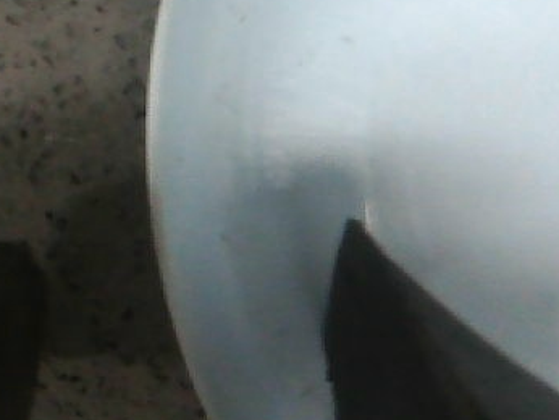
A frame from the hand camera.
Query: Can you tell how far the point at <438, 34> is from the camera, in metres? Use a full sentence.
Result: The distance from the camera to the point at <438, 34> is 0.128 m.
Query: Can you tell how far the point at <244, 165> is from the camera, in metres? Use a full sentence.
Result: The distance from the camera to the point at <244, 165> is 0.122 m.
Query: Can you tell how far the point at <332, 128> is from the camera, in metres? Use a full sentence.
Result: The distance from the camera to the point at <332, 128> is 0.127 m.
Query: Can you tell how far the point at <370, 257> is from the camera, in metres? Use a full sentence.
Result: The distance from the camera to the point at <370, 257> is 0.114 m.
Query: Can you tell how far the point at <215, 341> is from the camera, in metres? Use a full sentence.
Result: The distance from the camera to the point at <215, 341> is 0.124 m.
